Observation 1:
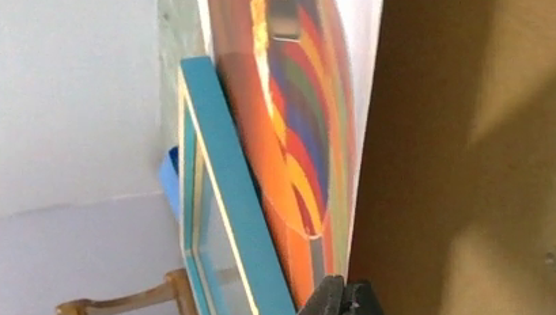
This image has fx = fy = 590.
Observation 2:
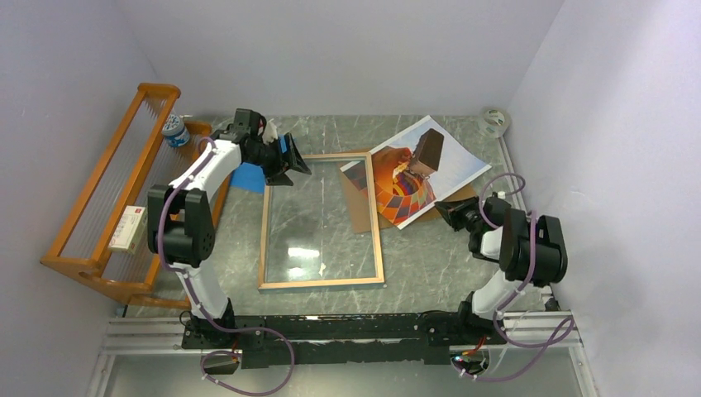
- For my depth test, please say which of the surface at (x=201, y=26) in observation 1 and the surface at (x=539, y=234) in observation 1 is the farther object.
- The surface at (x=201, y=26) in observation 1.
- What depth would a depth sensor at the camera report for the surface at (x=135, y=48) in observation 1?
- 27.5 in.
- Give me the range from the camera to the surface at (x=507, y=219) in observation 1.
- 5.2 in.
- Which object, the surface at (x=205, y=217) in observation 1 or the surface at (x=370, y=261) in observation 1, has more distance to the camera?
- The surface at (x=205, y=217) in observation 1.
